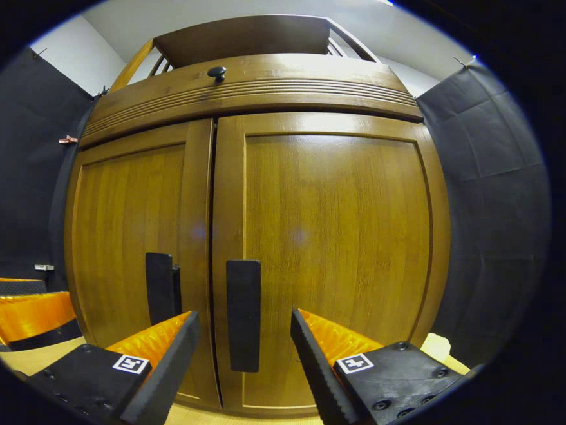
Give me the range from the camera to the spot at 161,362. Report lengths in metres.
0.061 metres

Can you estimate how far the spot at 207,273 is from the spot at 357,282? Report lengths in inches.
6.0 inches

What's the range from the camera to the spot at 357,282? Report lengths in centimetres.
18.7 centimetres

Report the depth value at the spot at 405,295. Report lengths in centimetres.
18.3 centimetres

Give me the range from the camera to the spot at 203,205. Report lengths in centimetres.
19.8 centimetres

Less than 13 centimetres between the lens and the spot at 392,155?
No

